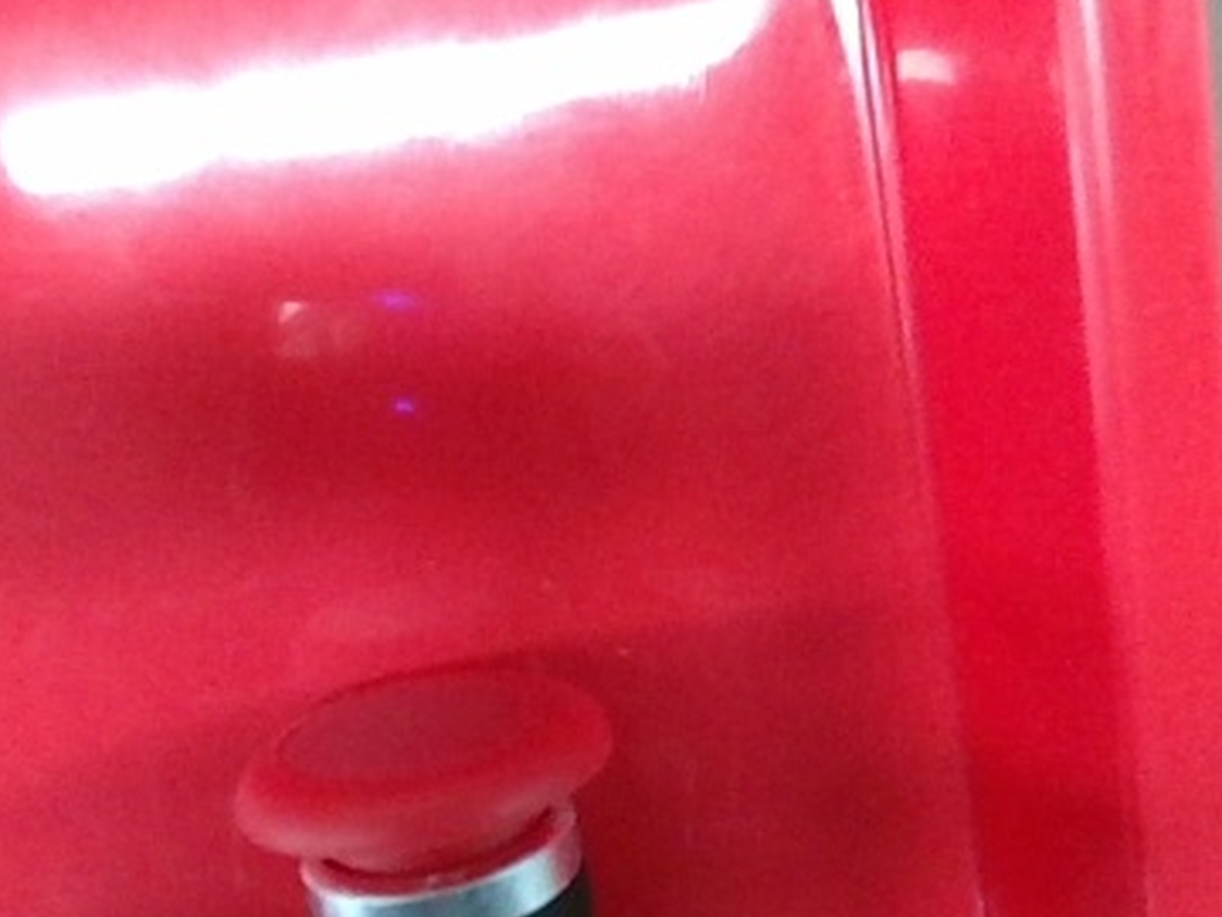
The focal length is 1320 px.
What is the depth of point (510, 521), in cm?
15.6
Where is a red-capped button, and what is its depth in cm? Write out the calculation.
Location: (409, 776)
Edge pixels: (236, 811), (608, 736)
Apparent size = √((608 - 236)² + (811 - 736)²) = 379 px
Physical size ≈ 4.1 cm
Depth = focal length · physical size / apparent size = 1320 · 4.1 / 379 = 14.3 cm
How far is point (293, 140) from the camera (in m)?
0.144
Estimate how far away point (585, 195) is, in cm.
14.9
